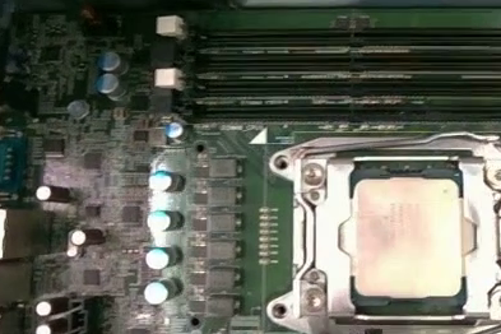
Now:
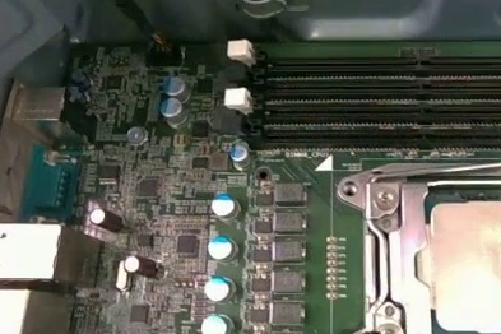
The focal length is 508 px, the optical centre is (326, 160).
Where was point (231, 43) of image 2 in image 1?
[160, 20]
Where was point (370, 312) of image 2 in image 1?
[297, 278]
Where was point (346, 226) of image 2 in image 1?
[278, 197]
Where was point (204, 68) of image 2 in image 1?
[141, 38]
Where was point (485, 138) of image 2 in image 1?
[413, 112]
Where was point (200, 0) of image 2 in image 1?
out of view
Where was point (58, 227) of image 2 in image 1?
[3, 211]
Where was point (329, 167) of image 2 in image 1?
[263, 140]
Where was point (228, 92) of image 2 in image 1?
[159, 72]
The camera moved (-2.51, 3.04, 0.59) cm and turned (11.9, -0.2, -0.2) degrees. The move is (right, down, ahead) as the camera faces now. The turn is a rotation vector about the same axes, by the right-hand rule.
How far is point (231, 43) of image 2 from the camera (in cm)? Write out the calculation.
In image 1: (160, 20)
Lens distortion: small
With the camera's turn undone = (160, 20) rotated by (-11.9, 0.2, 0.2) degrees = (168, 128)
Shift in y = 128 - 43 = 85 px
Pixels from centre = 128 - 160 = -32 px
Depth = (focal length · move down - pixels from centre · move ahead) / shift = (508 · 3.04 - (-32) · 0.59) / 85 = (1544.32 - (-18.88)) / 85 = 1563.2 / 85 = 18.4 cm
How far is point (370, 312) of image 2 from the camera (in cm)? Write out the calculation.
In image 1: (297, 278)
Lens distortion: small
With the camera's turn undone = (297, 278) rotated by (-11.9, 0.2, 0.2) degrees = (296, 396)
Shift in y = 396 - 312 = 84 px
Pixels from centre = 396 - 160 = 236 px
Depth = (focal length · move down - pixels from centre · move ahead) / shift = (508 · 3.04 - 236 · 0.59) / 84 = (1544.32 - 139.24) / 84 = 1405.08 / 84 = 16.7 cm
